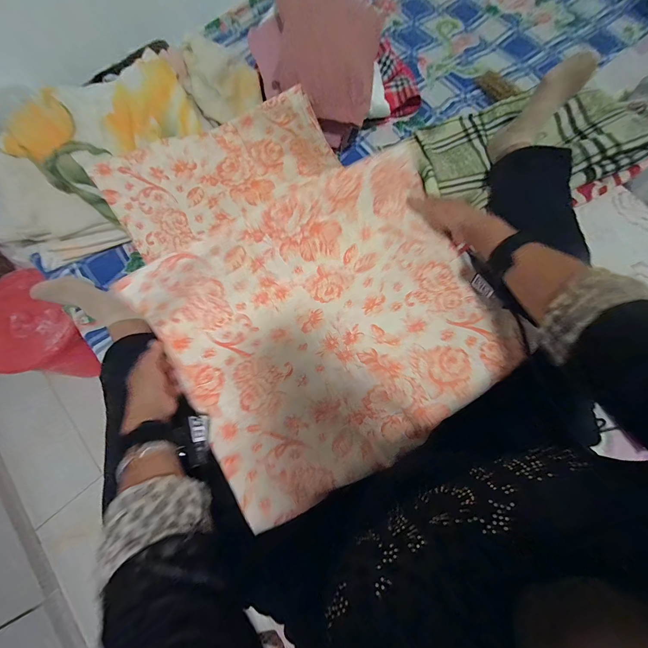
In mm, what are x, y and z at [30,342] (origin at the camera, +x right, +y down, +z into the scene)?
(-850, 57, 925)

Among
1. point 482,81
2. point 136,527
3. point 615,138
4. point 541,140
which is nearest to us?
point 136,527

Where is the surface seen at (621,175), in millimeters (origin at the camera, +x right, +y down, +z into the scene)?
(559, -279, 562)

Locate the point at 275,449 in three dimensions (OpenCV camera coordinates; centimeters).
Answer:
(-6.6, 17.2, 42.0)

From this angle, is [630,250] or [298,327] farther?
[630,250]

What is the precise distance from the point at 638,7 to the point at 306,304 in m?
1.25

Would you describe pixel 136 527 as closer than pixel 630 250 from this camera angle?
Yes

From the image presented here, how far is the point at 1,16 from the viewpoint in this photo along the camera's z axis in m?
0.90

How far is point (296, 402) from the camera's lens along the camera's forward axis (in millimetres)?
451

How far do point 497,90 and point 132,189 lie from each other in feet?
2.88

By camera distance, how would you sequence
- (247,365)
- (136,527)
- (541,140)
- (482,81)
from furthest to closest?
1. (482,81)
2. (541,140)
3. (247,365)
4. (136,527)

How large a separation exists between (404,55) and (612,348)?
93.2cm

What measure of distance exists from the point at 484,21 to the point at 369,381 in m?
1.09

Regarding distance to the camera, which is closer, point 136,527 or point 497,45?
point 136,527

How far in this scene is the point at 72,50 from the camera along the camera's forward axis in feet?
3.47

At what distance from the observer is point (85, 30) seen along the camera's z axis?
3.454 feet

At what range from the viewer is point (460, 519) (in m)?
0.22

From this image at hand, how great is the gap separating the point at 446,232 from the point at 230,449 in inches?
18.35

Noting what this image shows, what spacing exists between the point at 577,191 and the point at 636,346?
0.47m

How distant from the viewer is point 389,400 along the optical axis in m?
0.45

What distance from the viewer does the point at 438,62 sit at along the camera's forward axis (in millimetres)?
817

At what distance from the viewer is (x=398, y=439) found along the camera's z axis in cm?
45.4

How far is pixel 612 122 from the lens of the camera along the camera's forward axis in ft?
1.88
